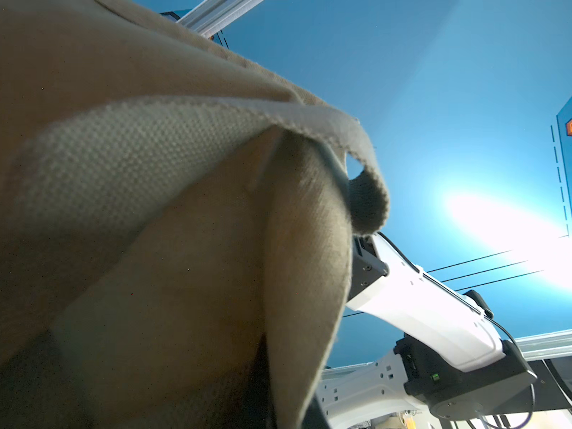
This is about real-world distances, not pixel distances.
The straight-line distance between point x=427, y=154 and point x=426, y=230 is 0.179 meters.
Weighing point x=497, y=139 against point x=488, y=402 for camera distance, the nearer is point x=488, y=402.
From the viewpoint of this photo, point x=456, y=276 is 0.638 meters away.
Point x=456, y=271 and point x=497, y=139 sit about 0.309 meters from each other.
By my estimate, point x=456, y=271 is 0.634 meters from the camera.
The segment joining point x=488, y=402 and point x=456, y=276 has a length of 0.427 meters.
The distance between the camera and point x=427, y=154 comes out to 0.565 meters.
